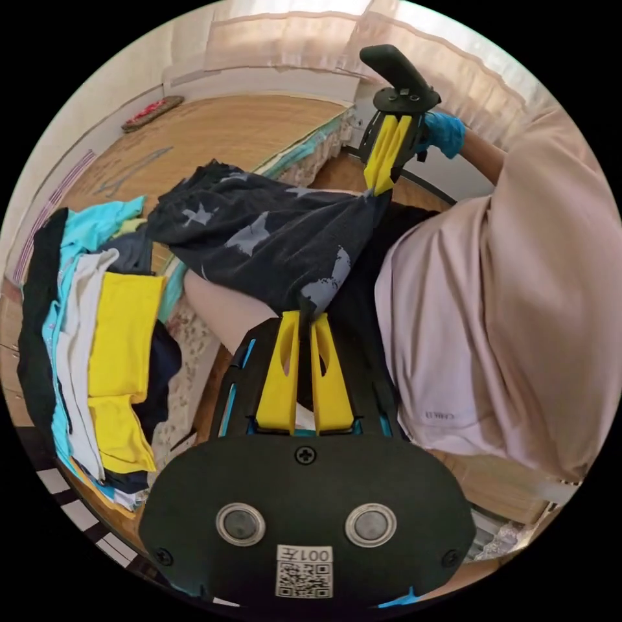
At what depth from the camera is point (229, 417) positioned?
0.198ft

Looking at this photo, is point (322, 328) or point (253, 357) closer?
point (253, 357)

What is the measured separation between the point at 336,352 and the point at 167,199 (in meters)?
0.465

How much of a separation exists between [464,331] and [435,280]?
2.26 inches

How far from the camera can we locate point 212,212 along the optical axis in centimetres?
25.8

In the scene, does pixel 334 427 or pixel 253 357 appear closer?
pixel 334 427

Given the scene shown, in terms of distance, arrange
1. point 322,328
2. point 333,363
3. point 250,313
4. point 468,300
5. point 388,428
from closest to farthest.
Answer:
1. point 388,428
2. point 333,363
3. point 322,328
4. point 468,300
5. point 250,313

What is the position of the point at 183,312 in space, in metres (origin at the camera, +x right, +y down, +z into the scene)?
(-0.285, -0.007, 0.339)

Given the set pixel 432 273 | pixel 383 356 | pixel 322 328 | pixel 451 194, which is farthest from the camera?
pixel 451 194

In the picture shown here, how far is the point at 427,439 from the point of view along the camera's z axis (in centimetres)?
16.0

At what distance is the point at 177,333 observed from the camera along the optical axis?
13.27 inches

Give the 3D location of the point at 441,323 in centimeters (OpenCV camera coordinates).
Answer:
(12.2, 0.7, 14.8)

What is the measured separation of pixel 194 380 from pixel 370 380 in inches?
23.28

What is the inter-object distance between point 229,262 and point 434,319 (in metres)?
0.256

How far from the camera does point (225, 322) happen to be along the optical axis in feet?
0.800

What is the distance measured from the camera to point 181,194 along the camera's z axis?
279mm

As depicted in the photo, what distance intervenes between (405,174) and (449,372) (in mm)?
1877

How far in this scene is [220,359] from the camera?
29.39 inches

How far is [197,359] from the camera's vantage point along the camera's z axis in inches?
18.39

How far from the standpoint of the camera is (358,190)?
3.614 ft

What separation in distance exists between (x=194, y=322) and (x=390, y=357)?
43.4cm

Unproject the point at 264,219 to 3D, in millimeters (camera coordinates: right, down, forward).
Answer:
(-76, -147, 253)

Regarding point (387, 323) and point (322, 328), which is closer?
point (322, 328)
